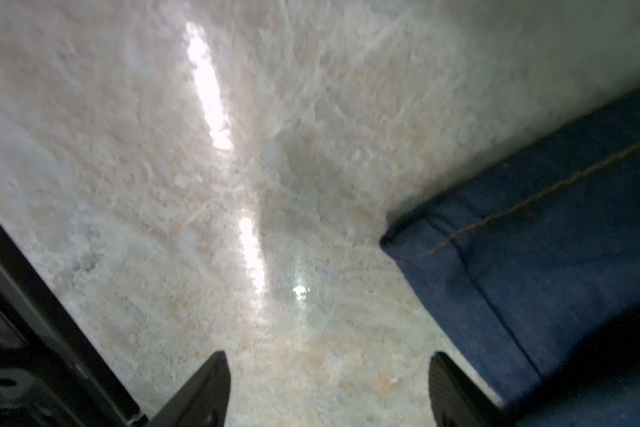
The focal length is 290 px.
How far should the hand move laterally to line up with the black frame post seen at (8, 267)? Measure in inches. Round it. 5 in to the left
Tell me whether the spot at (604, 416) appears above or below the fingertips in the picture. below
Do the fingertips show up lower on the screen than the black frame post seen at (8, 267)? yes
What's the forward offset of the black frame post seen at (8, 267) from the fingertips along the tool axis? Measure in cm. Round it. 3 cm
